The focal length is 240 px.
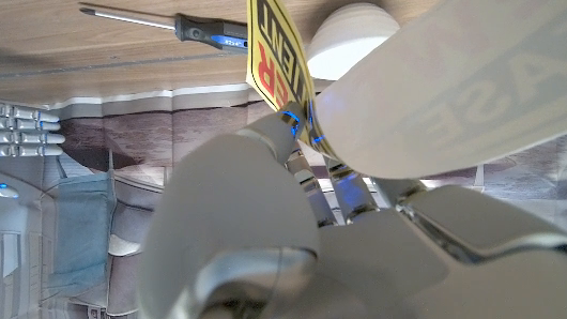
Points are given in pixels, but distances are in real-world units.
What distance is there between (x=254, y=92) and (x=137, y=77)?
10.73 inches

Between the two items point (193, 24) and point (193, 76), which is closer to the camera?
point (193, 24)

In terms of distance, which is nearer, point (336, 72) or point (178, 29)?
point (178, 29)

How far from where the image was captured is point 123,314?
0.664m

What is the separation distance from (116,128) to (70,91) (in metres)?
0.132

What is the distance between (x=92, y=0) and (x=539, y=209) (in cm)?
88.7

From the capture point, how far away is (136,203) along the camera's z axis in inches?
25.94

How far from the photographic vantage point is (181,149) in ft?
2.186

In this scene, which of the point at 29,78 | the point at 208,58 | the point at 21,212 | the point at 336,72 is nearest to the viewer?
the point at 336,72

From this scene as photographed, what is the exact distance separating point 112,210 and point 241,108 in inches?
18.61

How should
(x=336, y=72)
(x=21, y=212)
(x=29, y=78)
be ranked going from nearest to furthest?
(x=336, y=72) → (x=29, y=78) → (x=21, y=212)

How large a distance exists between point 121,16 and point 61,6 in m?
0.068

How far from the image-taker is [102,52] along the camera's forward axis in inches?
16.59

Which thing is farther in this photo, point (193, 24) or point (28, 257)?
point (28, 257)

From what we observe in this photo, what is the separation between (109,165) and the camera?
69.8 cm

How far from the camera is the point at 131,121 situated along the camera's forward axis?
0.684 metres

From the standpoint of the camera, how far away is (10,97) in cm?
66.8

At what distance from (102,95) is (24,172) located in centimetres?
33.5

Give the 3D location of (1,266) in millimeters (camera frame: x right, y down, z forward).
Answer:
(-811, 282, 672)

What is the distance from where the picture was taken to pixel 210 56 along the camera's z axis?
1.501 ft

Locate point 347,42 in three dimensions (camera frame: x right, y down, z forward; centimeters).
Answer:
(7.5, -12.6, 28.2)

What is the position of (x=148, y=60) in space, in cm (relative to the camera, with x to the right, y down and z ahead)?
(-26.1, -17.5, 46.4)

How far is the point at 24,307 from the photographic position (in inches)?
28.38
